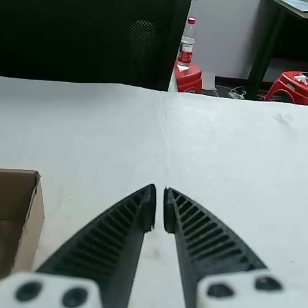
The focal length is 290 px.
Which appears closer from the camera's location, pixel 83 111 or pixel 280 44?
pixel 83 111

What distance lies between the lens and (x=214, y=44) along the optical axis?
6.568 feet

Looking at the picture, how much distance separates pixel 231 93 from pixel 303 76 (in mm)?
594

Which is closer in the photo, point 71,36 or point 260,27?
point 71,36

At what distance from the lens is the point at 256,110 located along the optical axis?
1.491 feet

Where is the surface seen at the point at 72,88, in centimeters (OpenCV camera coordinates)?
(-11.7, -9.5, 42.7)

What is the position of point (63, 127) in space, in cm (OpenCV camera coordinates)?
(-10.6, -3.2, 35.1)

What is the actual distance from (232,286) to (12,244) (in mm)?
201

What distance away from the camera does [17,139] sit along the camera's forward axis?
0.322 metres

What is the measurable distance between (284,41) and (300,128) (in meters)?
1.704

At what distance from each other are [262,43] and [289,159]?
1.811m

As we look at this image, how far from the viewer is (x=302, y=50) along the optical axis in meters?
1.886

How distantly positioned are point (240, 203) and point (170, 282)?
114mm

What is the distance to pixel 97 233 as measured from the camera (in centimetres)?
10.0

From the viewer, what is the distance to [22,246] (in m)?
0.177

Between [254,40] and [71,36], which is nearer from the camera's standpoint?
[71,36]

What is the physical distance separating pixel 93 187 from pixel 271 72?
6.806 feet

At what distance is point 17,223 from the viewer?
0.239 metres

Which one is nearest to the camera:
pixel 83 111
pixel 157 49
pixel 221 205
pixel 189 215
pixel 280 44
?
pixel 189 215

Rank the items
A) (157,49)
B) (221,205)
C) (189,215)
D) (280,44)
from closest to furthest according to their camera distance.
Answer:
(189,215)
(221,205)
(157,49)
(280,44)

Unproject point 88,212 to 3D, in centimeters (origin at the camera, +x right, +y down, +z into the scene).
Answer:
(-5.7, 5.1, 25.6)

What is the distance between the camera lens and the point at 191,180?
305 mm

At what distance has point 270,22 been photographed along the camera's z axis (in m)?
1.841
